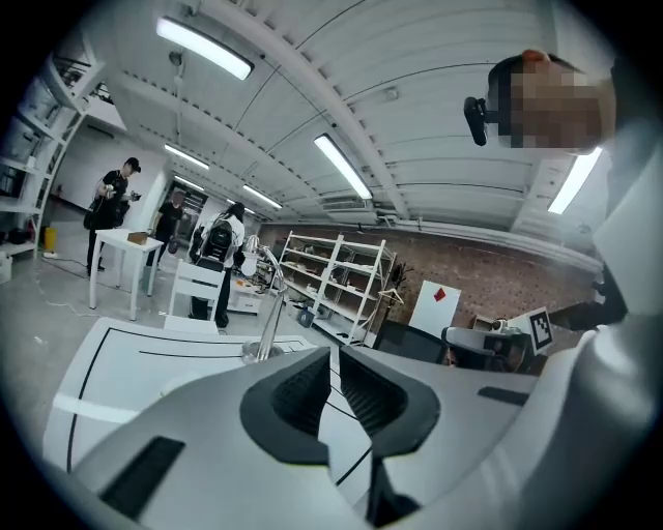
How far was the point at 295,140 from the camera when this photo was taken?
199.0 cm

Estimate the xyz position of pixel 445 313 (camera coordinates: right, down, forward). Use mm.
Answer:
(1450, 581, 1732)

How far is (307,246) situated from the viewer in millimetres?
4445

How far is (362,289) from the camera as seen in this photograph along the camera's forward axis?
3170 millimetres

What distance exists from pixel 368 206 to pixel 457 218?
169.9 centimetres

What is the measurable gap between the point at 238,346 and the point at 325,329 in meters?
2.461

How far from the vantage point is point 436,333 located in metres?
1.740

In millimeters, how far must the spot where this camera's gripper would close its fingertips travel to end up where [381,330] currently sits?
1096

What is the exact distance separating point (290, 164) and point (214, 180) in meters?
3.336

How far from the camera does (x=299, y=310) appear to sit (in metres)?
3.066

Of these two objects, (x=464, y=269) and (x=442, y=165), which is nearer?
(x=442, y=165)

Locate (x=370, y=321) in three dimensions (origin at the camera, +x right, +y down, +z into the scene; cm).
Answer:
(69.9, 102.0, 287.0)

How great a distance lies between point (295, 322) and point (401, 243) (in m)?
2.645

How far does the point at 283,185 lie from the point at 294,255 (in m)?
2.083

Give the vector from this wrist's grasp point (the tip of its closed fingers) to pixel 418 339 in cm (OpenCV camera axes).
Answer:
(57.9, 44.1, 85.2)

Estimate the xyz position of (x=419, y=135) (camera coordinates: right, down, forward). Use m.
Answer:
(0.936, -1.470, 1.280)

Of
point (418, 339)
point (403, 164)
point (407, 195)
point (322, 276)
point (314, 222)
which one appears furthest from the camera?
point (314, 222)

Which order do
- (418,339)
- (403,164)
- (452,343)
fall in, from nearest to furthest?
(452,343), (418,339), (403,164)

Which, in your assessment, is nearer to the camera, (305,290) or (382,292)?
(382,292)

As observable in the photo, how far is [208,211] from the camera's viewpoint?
431.9cm

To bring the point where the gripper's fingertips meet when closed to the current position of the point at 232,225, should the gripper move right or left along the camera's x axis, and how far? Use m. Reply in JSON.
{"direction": "left", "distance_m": 1.109}

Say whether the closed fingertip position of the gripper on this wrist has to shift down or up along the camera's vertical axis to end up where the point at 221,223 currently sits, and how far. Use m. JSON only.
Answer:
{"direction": "up", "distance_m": 0.532}

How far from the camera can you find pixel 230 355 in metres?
0.403

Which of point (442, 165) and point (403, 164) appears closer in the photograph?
point (442, 165)

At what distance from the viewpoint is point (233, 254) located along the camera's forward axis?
160.7 cm

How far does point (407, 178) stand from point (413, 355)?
233.5cm

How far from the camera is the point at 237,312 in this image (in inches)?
91.67
